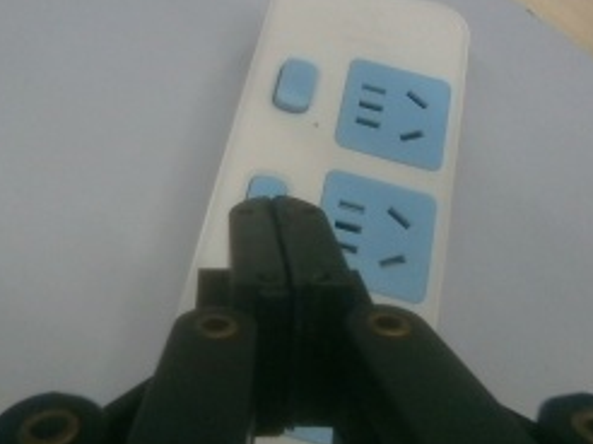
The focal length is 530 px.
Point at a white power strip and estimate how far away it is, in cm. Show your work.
Pixel: (345, 133)
Edges: (229, 138), (454, 168)
Apparent size = sqrt((454 - 229)^2 + (168 - 138)^2) = 227 px
Physical size ≈ 7.2 cm
Distance from the camera = focal length * physical size / apparent size = 530 * 7.2 / 227 = 16.8 cm
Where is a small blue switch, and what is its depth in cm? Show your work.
Pixel: (300, 73)
Edges: (277, 80), (314, 91)
Apparent size = sqrt((314 - 277)^2 + (91 - 80)^2) = 39 px
Physical size ≈ 1.3 cm
Distance from the camera = focal length * physical size / apparent size = 530 * 1.3 / 39 = 17.7 cm
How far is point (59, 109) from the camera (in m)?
0.20
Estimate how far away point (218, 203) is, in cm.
15.8
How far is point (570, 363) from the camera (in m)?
0.18
